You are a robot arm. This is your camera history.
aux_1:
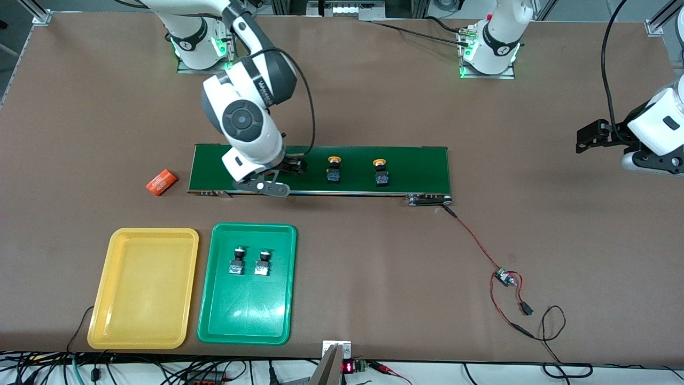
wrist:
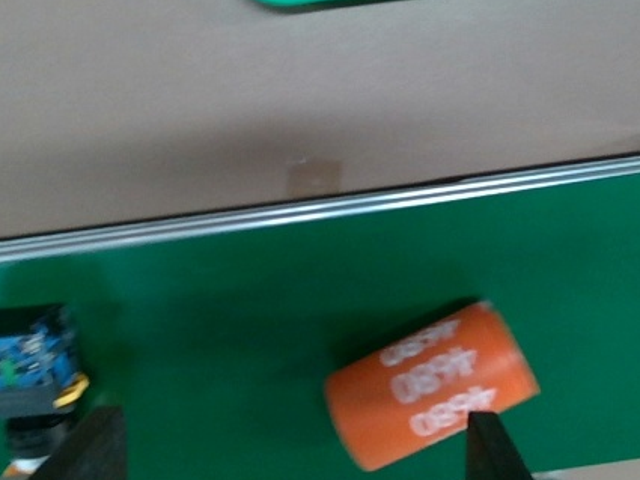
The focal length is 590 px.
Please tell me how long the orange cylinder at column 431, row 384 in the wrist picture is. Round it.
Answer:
about 8 cm
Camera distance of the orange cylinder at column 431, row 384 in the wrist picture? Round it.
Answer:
about 23 cm
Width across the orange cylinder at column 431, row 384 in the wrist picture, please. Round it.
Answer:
about 4 cm
